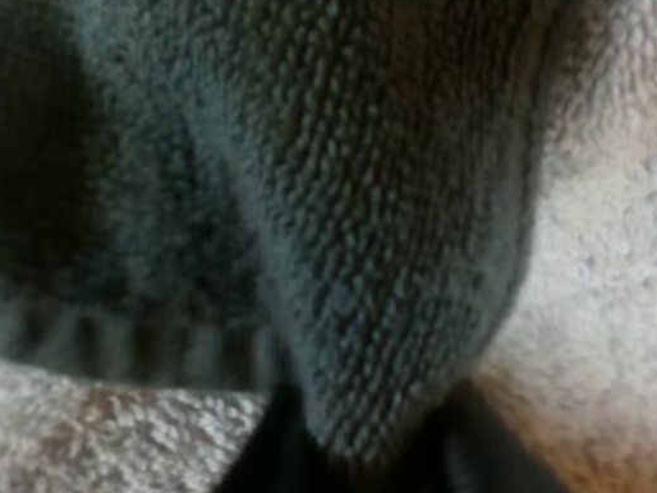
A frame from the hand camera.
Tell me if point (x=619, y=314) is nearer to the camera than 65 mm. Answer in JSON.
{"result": false}
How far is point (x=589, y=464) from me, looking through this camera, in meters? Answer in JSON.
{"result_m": 0.107}
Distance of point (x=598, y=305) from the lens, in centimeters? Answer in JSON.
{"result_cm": 10.4}
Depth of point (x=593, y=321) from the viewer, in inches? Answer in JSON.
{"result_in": 4.1}
